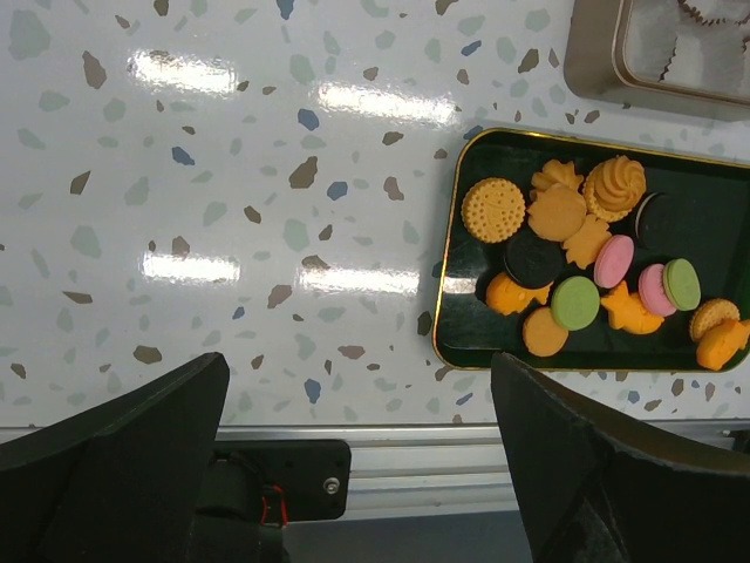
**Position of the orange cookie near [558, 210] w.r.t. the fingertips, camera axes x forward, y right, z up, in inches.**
7.2, 5.4, 3.1

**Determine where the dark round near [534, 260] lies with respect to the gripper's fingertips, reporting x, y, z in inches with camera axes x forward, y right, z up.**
7.6, 4.8, 1.7

